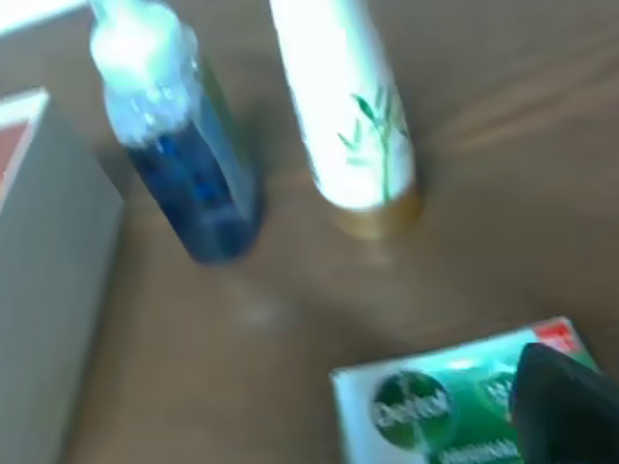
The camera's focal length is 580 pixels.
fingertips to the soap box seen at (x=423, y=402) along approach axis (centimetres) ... 7.8
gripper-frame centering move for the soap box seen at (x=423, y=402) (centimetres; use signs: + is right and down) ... 6.8, 8.3
